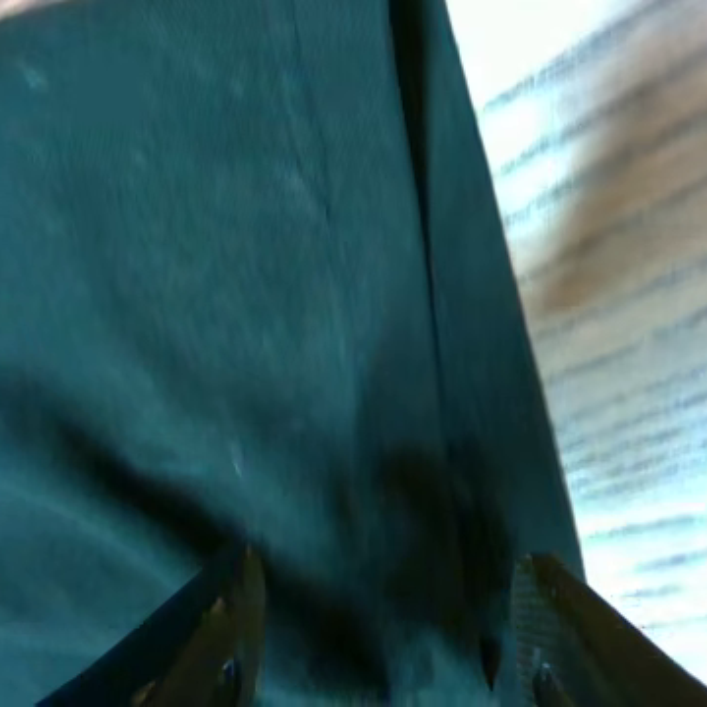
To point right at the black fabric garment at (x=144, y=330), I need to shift 2.1 inches to the left and 0.6 inches up.
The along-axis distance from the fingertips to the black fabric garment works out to 2.3 inches.
